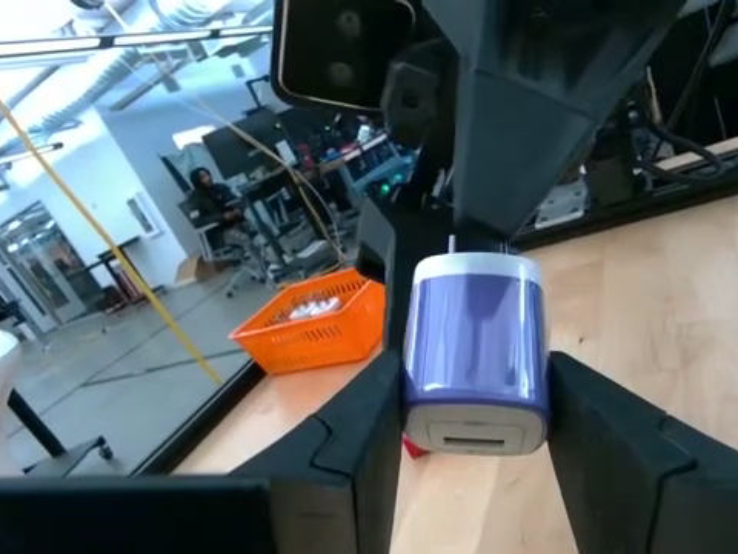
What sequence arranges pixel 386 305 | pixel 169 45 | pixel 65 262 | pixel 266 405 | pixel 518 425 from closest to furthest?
pixel 518 425 < pixel 386 305 < pixel 266 405 < pixel 169 45 < pixel 65 262

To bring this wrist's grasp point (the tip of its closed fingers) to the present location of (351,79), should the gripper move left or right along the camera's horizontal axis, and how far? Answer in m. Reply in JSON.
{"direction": "left", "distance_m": 0.028}

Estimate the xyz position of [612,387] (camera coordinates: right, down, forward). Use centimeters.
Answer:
(4.2, 1.9, 8.2)

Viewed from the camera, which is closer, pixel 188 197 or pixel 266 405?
pixel 266 405

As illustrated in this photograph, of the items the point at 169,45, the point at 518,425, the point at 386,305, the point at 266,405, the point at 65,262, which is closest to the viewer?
the point at 518,425

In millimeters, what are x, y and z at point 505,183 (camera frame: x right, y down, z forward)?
(26, -18, 94)

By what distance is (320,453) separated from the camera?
2.52 inches

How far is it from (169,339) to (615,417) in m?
4.68

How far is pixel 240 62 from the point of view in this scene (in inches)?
189.30

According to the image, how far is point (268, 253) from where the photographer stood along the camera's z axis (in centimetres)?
465.3

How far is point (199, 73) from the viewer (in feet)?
15.76

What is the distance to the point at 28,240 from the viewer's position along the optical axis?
197.87 inches

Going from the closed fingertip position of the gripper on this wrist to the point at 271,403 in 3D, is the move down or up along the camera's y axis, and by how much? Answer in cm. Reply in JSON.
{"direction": "down", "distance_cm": 9.5}

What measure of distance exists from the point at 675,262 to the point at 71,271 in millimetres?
5768

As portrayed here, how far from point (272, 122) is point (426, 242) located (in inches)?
181.80

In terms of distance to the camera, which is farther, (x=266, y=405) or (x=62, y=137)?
(x=62, y=137)

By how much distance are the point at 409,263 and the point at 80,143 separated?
560.0 cm

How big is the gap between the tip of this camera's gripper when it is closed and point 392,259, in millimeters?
61

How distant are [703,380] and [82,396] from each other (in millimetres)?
4563

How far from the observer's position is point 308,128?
4537 millimetres

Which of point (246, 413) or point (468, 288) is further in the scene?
point (246, 413)

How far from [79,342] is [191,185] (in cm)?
198.2

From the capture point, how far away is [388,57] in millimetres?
179

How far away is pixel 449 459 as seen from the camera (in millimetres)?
280

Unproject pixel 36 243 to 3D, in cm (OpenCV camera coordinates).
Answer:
(-313.7, -31.0, 505.6)

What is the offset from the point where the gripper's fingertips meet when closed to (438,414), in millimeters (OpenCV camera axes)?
(-9, 5, -17)

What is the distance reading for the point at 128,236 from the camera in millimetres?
5092
